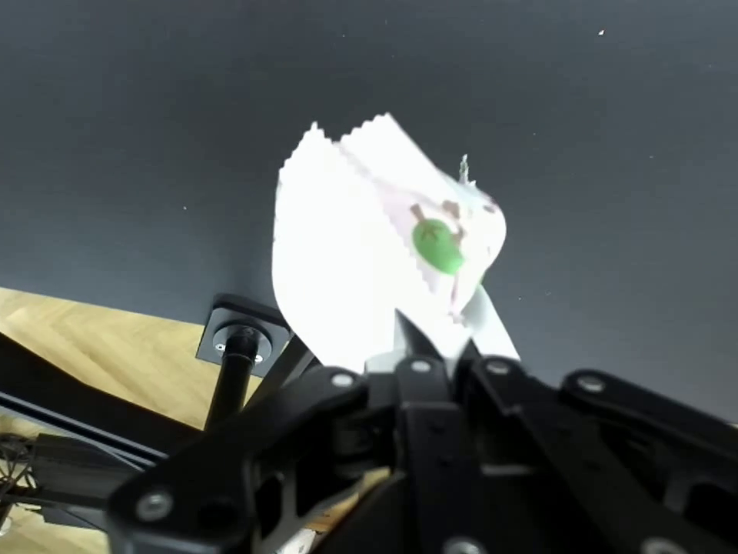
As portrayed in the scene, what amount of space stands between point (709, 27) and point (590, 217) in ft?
0.484

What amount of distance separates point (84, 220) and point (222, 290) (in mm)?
131

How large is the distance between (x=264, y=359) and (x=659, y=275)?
364mm

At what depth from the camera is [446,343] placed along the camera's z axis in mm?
144

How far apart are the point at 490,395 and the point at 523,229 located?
0.372 metres

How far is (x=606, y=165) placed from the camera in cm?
43.6

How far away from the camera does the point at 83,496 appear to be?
188.8 cm

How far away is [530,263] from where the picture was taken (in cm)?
49.3

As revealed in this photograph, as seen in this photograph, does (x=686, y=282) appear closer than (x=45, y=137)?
No

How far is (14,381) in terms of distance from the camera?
0.311 m

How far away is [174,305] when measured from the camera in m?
0.521

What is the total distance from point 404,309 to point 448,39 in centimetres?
27.9

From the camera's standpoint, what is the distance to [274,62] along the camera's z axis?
0.381m

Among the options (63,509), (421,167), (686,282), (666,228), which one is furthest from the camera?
(63,509)

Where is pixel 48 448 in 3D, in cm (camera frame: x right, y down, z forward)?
(-109.0, 58.3, 184.2)

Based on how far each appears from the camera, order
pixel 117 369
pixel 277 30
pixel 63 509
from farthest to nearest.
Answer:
pixel 63 509, pixel 117 369, pixel 277 30

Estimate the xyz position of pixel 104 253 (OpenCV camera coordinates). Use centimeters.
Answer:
(-23.3, -2.1, 48.1)

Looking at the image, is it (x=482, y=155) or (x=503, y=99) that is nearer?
(x=503, y=99)

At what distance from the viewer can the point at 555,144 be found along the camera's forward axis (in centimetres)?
42.5

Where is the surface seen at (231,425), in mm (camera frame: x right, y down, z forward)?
(-26, 27, 102)

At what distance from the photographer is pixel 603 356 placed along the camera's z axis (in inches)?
22.35

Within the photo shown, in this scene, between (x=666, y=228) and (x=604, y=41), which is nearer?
(x=604, y=41)

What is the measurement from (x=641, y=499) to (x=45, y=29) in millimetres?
427
